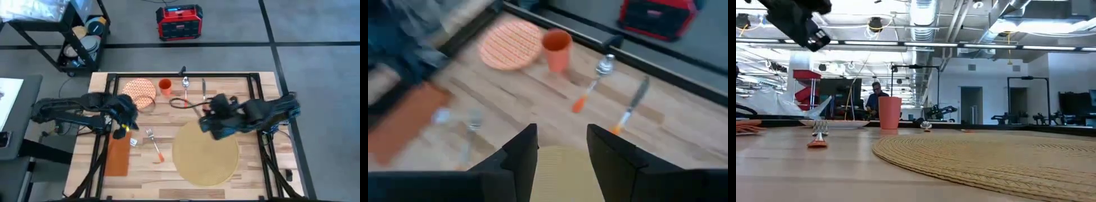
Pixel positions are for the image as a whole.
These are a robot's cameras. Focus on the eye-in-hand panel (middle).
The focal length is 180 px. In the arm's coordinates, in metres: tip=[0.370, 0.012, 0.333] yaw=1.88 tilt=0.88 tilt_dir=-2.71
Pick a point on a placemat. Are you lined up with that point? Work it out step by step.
Placemat: pixel (564, 174)
Going straight down, the gripper lands at: (574, 185)
Gap right in the image ≈ -0.020 m
Gap up in the image ≈ 0.023 m
Image right, in the arm's axes = (cos(yaw), sin(yaw)) = (cos(1.88), sin(1.88)) = (-0.304, 0.953)
Image up, in the arm's axes = (-sin(yaw), cos(yaw)) = (-0.953, -0.304)
Move = gap right * image right + gap up * image up = -0.020 * (-0.304, 0.953) + 0.023 * (-0.953, -0.304) = (-0.016, -0.026) m
Goal = tip + move = (0.370, 0.012) + (-0.016, -0.026) = (0.354, -0.014) m
Distance to move = sqrt((-0.016)^2 + (-0.026)^2) = 0.031 m
Lined up (within 0.02 m)? 0.031 >= 0.02, so no
